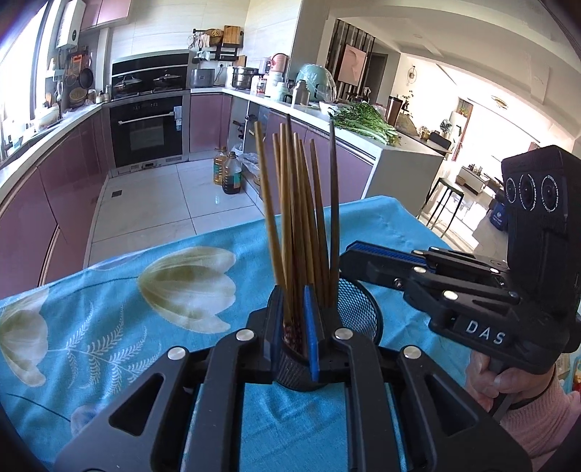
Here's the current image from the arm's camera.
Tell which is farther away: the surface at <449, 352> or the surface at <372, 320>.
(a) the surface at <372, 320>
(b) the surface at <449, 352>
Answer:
(b) the surface at <449, 352>
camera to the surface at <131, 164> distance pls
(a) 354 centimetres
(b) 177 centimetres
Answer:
(b) 177 centimetres
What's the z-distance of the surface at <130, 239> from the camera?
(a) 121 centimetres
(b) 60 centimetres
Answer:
(a) 121 centimetres
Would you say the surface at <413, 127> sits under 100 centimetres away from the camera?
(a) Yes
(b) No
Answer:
(b) No
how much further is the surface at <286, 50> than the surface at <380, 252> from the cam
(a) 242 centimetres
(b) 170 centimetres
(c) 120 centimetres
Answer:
(c) 120 centimetres
